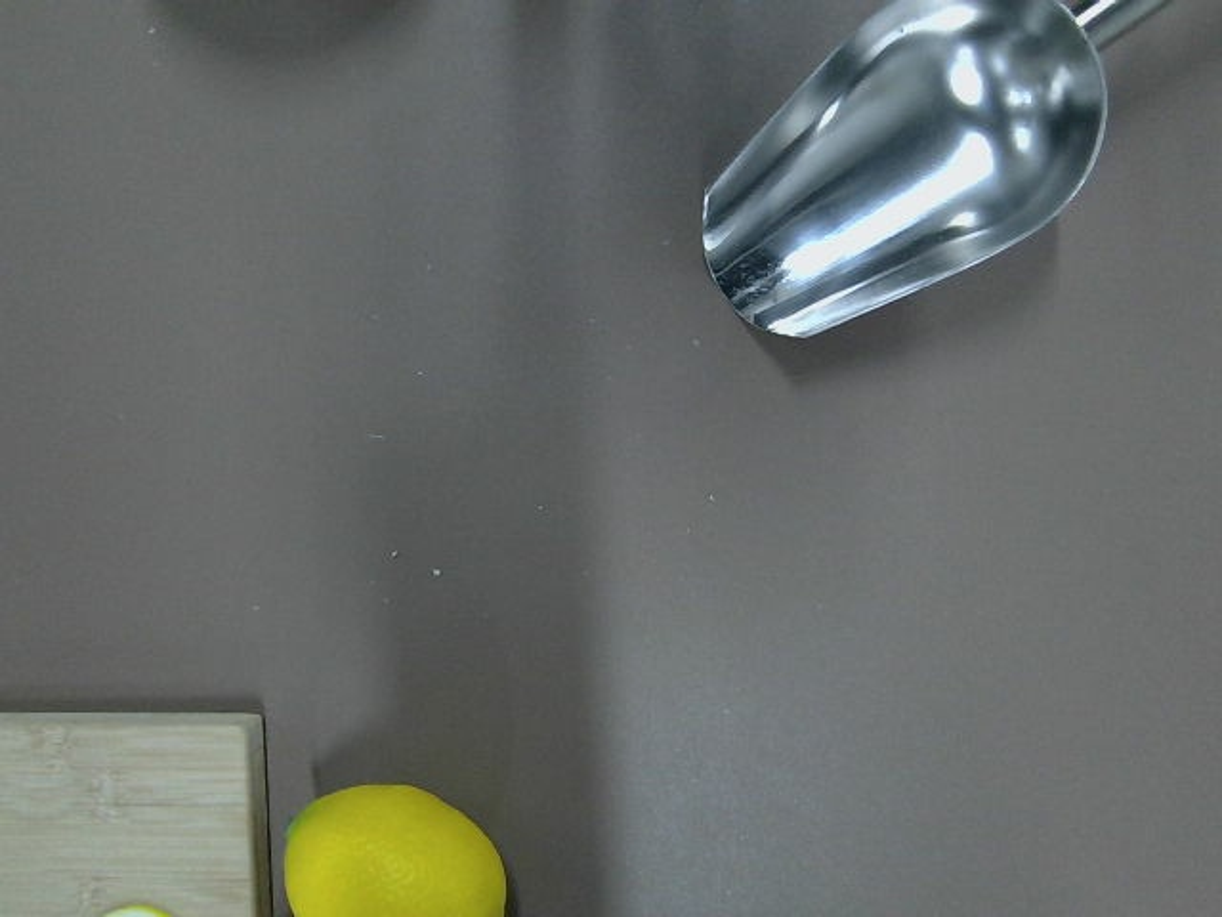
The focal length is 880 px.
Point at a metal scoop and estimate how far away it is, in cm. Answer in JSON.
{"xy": [944, 134], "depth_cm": 31.9}
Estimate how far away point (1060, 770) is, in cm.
35.0
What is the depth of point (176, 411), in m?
0.38
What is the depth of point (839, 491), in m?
0.36
